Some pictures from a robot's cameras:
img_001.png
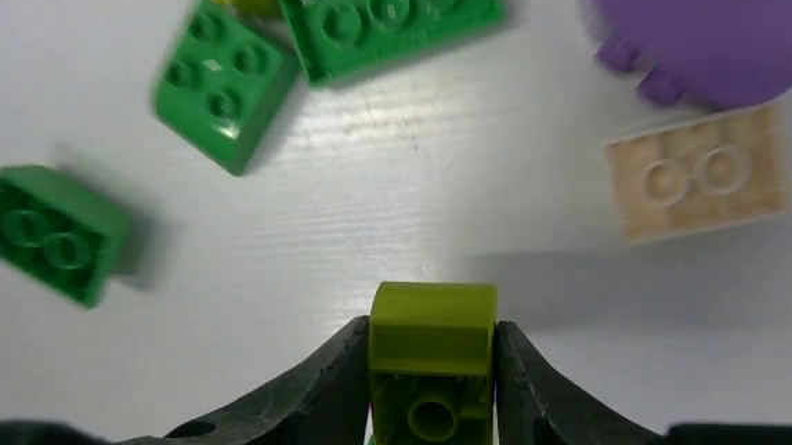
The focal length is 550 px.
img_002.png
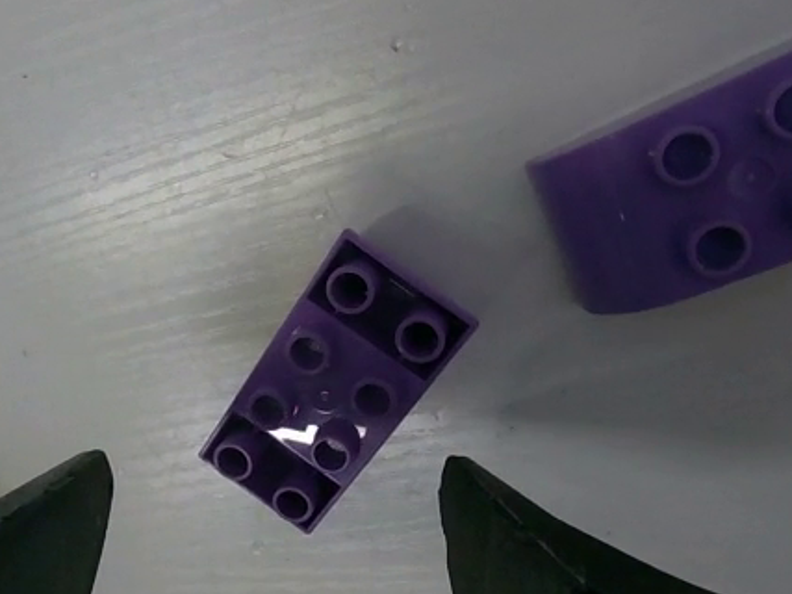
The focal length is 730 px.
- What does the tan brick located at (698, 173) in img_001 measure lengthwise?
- 5 centimeters.
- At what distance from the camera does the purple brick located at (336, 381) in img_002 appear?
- 15 centimeters.
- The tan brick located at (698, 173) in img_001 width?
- 3 centimeters.
